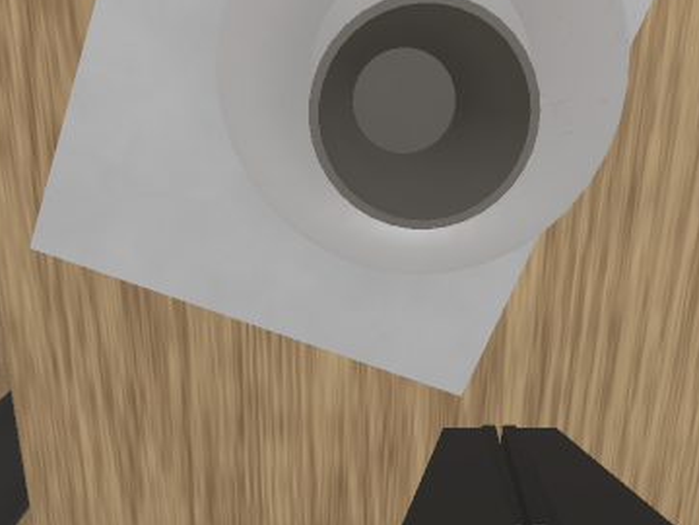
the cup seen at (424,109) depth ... 0.268 meters
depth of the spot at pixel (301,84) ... 0.267 meters
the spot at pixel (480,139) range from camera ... 0.231 meters
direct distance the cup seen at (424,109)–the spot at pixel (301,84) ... 0.053 meters
